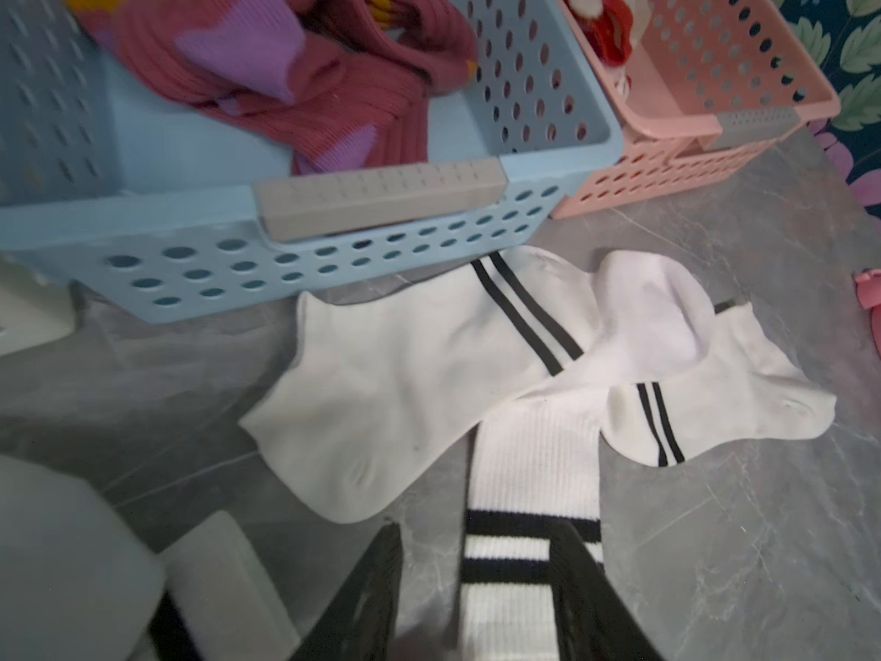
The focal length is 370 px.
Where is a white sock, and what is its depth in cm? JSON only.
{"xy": [406, 366], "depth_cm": 18.2}
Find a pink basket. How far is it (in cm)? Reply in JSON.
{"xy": [729, 84], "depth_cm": 30.0}
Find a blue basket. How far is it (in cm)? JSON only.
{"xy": [98, 205], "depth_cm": 9.0}
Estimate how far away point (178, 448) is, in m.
0.146
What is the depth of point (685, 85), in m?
0.327
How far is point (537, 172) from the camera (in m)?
0.140
